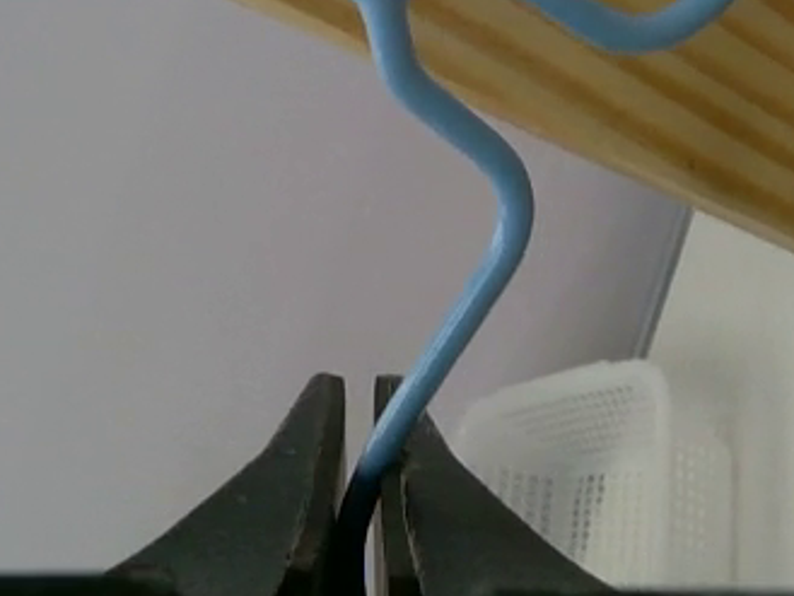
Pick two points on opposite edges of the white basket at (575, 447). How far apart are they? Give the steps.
Real span ≈ 20.1 cm
Opposite edges: (529, 385), (726, 581)
Span in pixels = √((726 − 529)² + (581 − 385)²) = 278 px
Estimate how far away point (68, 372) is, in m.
0.702
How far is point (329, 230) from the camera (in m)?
0.765
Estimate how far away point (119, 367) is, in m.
0.715
